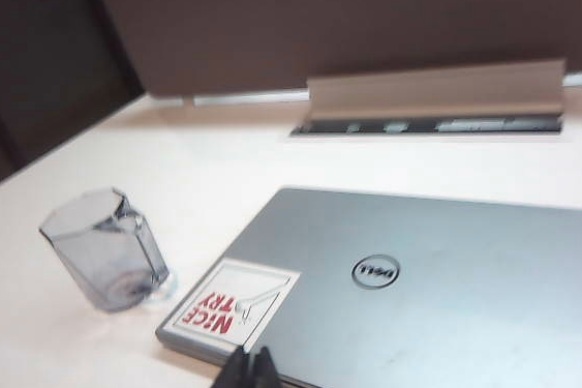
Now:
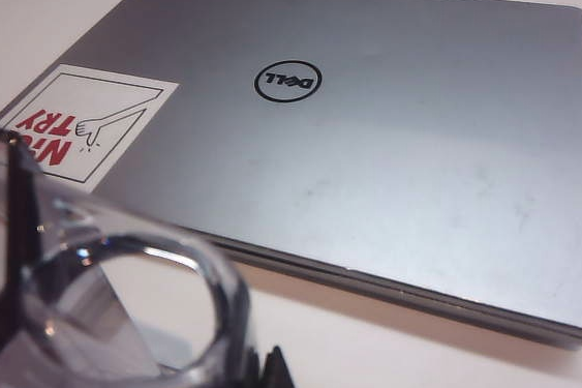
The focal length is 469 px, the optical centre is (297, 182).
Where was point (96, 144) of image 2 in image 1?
[249, 318]
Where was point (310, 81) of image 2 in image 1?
[392, 271]
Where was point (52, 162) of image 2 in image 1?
[221, 332]
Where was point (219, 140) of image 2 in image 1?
[329, 317]
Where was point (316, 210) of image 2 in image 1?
[396, 373]
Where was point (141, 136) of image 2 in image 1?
[277, 313]
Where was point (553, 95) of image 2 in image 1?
[575, 287]
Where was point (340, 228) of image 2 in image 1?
[413, 387]
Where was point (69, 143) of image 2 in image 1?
[232, 317]
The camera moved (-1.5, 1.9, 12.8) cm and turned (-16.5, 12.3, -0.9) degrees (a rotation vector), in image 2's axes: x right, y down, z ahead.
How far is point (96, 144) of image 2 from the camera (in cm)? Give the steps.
Match in image 1: (249, 318)
Lens distortion: small
Without the rotation = (249, 318) rotated by (16.5, -12.3, 0.9) degrees = (146, 180)
Parallax in x = 146 - 96 = 50 px
Pixels from centre = 146 - 297 = -151 px
Depth = (focal length · move right - pixels from centre · move ahead) / parallax = (469 · (-1.5) - (-151) · 12.8) / 50 = (-703.5 - (-1932.8)) / 50 = 1229.3 / 50 = 24.6 cm
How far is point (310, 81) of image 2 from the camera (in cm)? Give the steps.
Match in image 1: (392, 271)
Lens distortion: small
Without the rotation = (392, 271) rotated by (16.5, -12.3, 0.9) degrees = (289, 134)
Parallax in y = 134 - 81 = 53 px
Pixels from centre = 134 - 182 = -48 px
Depth = (focal length · move down - pixels from centre · move ahead) / parallax = (469 · 1.9 - (-48) · 12.8) / 53 = (891.1 - (-614.4)) / 53 = 1505.5 / 53 = 28.4 cm
